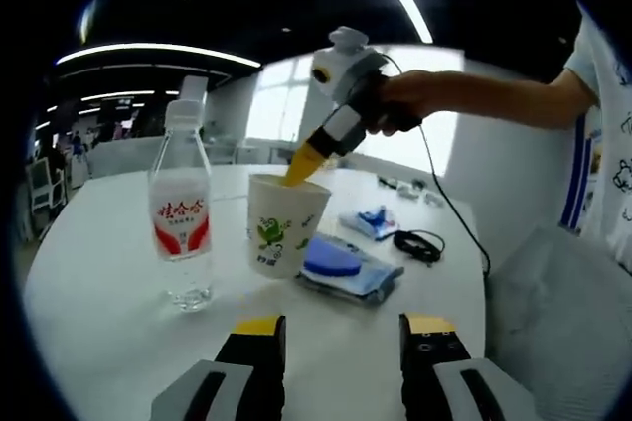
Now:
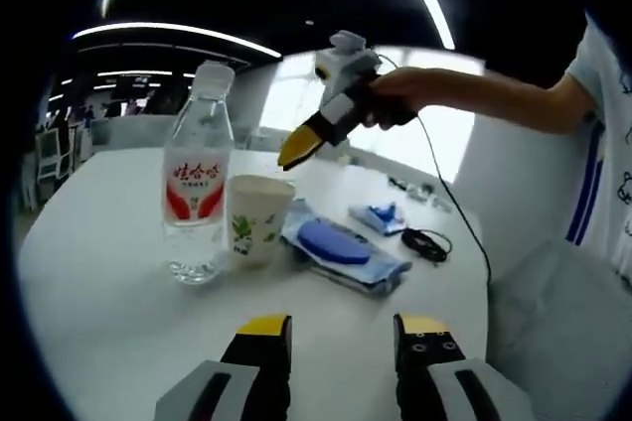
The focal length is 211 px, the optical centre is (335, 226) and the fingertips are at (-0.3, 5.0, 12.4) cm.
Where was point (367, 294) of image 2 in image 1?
[360, 305]
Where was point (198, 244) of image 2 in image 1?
[192, 274]
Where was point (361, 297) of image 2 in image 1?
[354, 308]
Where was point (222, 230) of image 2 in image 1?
[212, 258]
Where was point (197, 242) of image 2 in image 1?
[191, 272]
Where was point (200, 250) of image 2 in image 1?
[195, 279]
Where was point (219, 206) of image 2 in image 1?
[206, 236]
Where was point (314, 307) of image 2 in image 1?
[307, 322]
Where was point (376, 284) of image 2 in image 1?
[367, 295]
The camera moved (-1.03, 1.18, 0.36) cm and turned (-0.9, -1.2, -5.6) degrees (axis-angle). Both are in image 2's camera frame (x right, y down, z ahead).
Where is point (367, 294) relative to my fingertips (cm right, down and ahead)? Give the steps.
Match in image 1: (360, 305)
Lens distortion: small
With the camera's turn undone = (360, 305) rotated by (0.9, 1.2, 5.6) degrees = (357, 304)
Disparity in x = 357 - 367 = -10 px
Pixels from centre = 357 - 335 = 22 px
Depth = (focal length · move right - pixels from centre · move ahead) / disparity = (211 · (-1.03) - 22 · 0.36) / (-10) = (-217.33 - 7.92) / (-10) = -225.25 / (-10) = 22.5 cm
Right of the camera ≈ 3.6 cm
Down from the camera ≈ 7.6 cm
From the fingertips = (right, down, depth) - fingertips = (3.6, 7.6, 22.5) - (-0.3, 5.0, 12.4) = (3.9, 2.6, 10.1) cm
Between the fingers? no
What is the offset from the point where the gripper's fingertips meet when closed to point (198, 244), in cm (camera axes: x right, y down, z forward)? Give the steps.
Match in image 1: (192, 274)
Lens distortion: too large to triangulate
Depth ≈ 13.7 cm
Right of the camera ≈ -10.6 cm
Down from the camera ≈ 1.4 cm
From the fingertips = (right, down, depth) - fingertips = (-10.6, 1.4, 13.7) - (-0.3, 5.0, 12.4) = (-10.3, -3.6, 1.3) cm
Between the fingers? no
